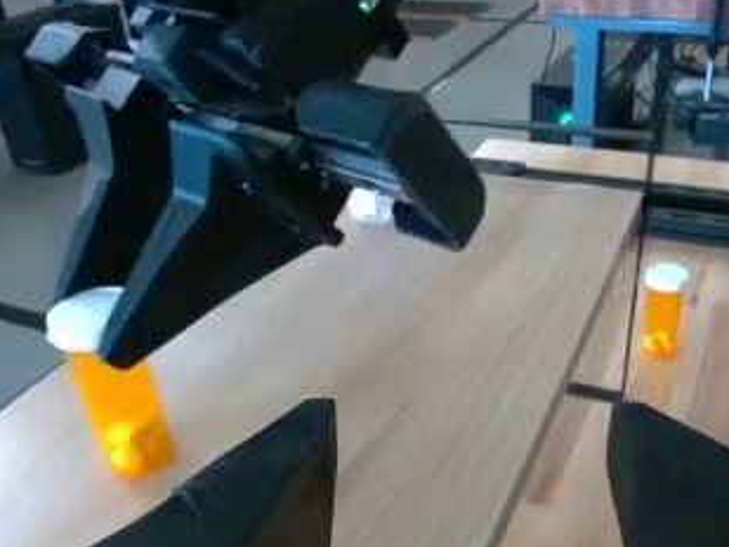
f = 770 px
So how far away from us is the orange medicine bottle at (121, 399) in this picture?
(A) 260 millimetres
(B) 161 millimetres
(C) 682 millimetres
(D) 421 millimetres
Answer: (A)
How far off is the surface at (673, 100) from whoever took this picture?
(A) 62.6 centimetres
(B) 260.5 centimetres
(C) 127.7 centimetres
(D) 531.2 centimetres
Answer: (B)
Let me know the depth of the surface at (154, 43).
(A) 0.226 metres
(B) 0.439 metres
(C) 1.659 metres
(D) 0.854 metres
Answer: (A)
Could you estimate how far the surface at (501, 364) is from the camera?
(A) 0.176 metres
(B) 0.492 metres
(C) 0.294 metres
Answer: (C)
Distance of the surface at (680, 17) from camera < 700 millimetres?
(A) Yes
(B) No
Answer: (B)
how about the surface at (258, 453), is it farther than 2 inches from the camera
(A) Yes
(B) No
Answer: (A)
